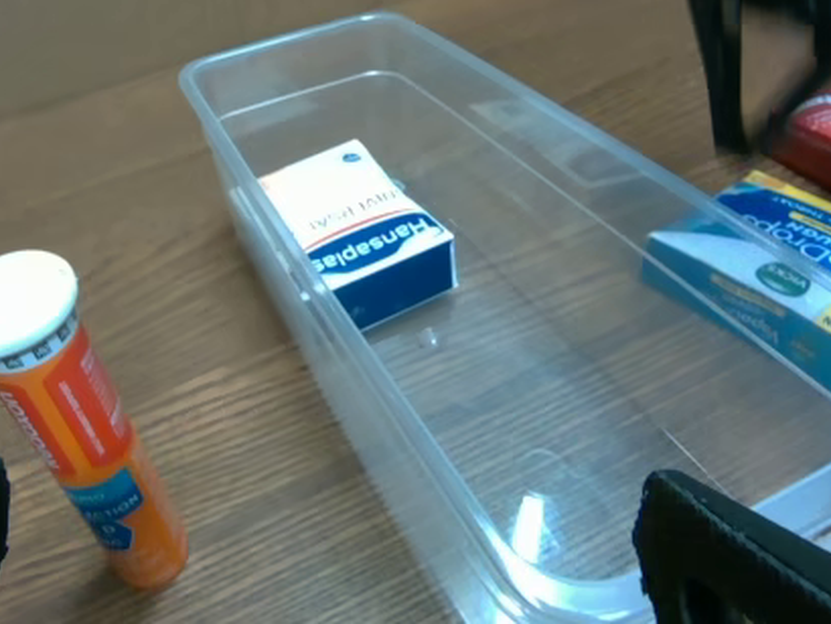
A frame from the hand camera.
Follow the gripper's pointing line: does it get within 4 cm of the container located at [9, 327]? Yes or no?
No
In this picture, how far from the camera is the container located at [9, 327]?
15.3 cm
